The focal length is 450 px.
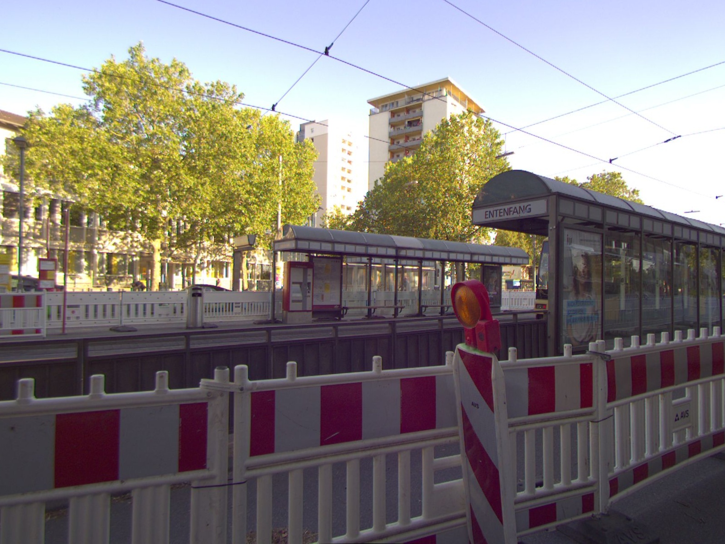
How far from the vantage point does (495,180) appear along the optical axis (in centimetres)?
732

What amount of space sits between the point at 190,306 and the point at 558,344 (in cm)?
989

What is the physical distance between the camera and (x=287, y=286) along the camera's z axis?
1452 cm

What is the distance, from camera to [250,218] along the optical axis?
34.7m

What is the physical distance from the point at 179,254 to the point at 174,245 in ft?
19.3

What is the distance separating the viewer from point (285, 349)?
31.7ft

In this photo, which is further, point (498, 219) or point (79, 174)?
point (79, 174)

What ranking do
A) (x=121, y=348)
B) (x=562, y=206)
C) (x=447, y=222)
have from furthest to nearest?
(x=447, y=222) > (x=121, y=348) > (x=562, y=206)

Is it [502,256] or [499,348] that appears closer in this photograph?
[499,348]

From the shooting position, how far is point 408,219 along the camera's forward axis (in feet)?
163

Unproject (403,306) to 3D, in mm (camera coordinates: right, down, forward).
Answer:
(1692, 1362, 18521)

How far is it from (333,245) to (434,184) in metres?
29.7

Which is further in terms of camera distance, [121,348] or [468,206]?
[121,348]

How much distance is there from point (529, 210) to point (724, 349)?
3515 mm

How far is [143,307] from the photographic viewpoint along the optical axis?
506 inches

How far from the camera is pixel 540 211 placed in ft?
21.7

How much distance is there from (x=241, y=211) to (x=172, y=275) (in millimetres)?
15039

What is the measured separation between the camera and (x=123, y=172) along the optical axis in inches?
1305

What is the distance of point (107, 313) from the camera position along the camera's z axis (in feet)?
40.4

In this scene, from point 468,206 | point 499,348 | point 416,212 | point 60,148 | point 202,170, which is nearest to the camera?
point 499,348

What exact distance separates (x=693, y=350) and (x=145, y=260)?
4283cm

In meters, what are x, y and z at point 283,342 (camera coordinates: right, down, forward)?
(-1.86, 1.61, 10.57)

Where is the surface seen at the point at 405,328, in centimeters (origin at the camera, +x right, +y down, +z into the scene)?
(137, 173, 1421)
